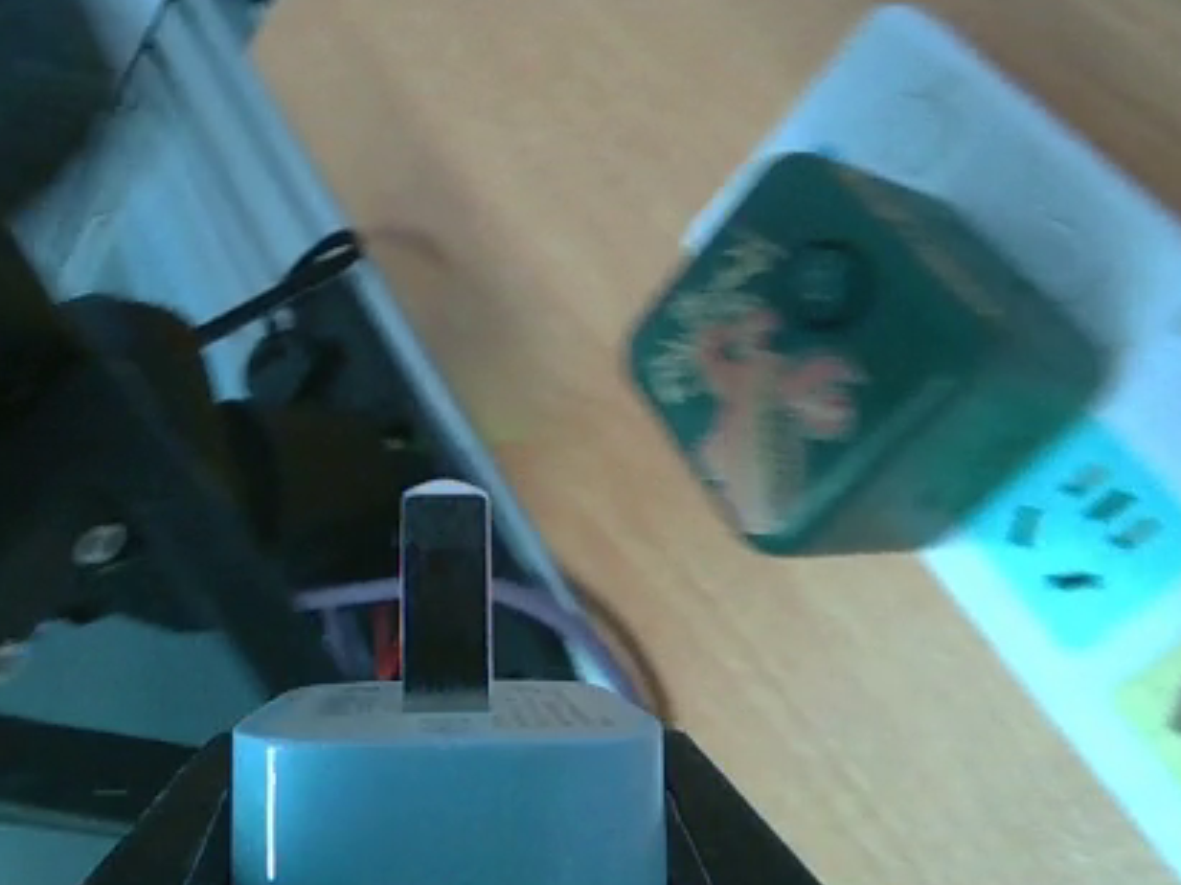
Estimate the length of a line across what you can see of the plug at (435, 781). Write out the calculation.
Real size ≈ 2.7 cm
Edge pixels: (234, 781), (662, 781)
Size in pixels = 662 − 234 = 428 px
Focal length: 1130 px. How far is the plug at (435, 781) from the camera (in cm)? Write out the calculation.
Distance = focal length × real size ÷ size in pixels = 1130 × 2.7 ÷ 428 = 7.1 cm
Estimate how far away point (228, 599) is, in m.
0.137
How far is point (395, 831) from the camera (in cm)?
6.7
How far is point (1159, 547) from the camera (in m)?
0.201
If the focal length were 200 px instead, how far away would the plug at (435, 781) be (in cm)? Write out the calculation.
Distance = focal length × real size ÷ size in pixels = 200 × 2.7 ÷ 428 = 1.3 cm
